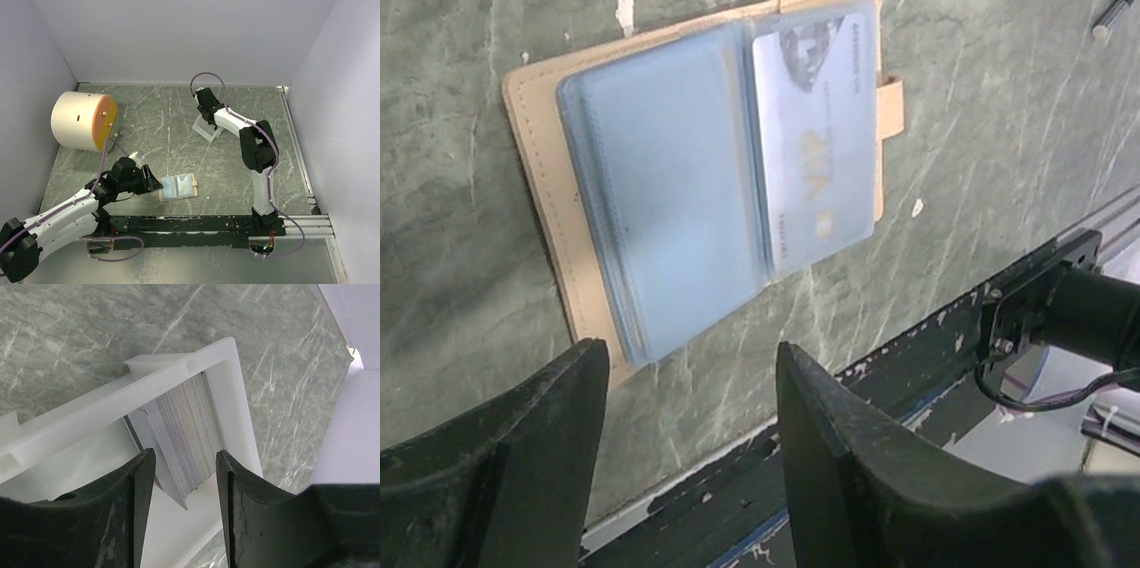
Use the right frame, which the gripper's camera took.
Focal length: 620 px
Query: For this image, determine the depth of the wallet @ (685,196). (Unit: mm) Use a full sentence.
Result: In this image, the depth of the wallet @ (685,196) is roughly 193 mm.
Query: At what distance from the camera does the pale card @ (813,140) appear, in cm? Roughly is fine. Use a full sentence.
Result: The pale card @ (813,140) sits 23 cm from the camera.
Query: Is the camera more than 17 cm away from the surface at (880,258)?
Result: Yep
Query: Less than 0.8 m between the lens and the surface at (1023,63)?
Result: Yep
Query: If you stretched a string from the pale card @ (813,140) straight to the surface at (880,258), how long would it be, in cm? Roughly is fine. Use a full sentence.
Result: The pale card @ (813,140) and the surface at (880,258) are 10 cm apart.
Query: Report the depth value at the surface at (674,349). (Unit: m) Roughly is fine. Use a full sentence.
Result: The distance between the lens and the surface at (674,349) is 0.21 m.
